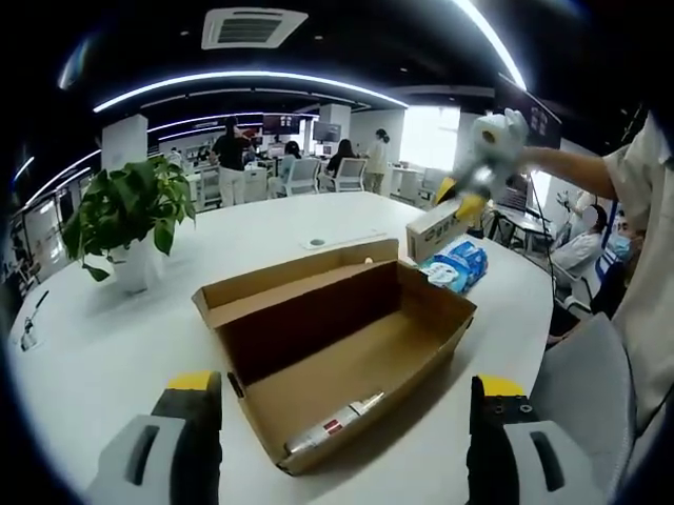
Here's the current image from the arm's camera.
Q1. Which would the camera see as farther away: pixel [334, 177] or pixel [182, 177]?
A1. pixel [334, 177]

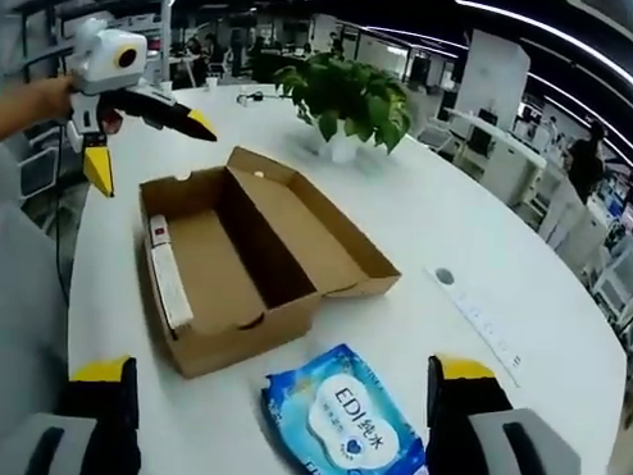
Q2. Which would the camera see as farther away: pixel [71, 167] or pixel [449, 56]?
A2. pixel [449, 56]

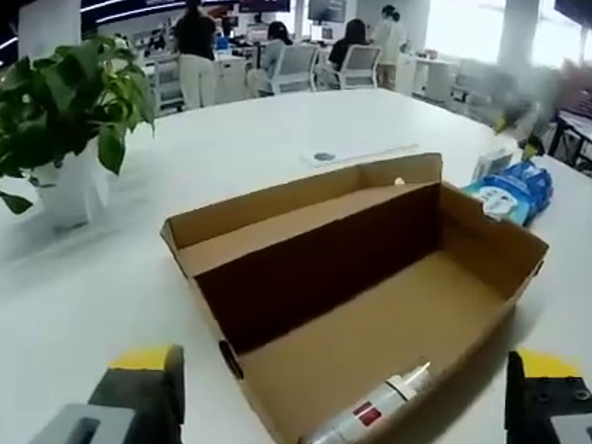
Q3. Which would the camera see as farther away: pixel [145, 7] or pixel [229, 192]?
A3. pixel [145, 7]

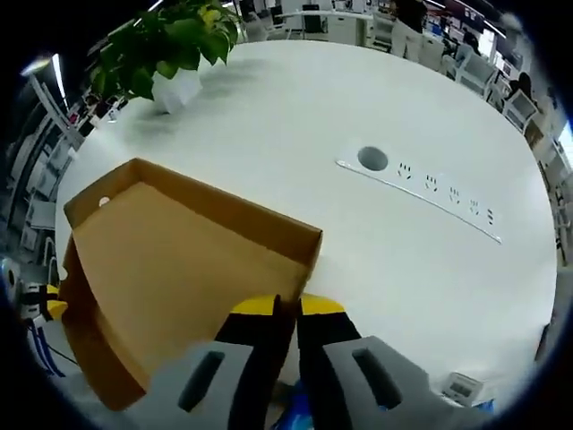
Q4. Which would the camera see as farther away: pixel [395, 96] or pixel [442, 165]?
A4. pixel [395, 96]

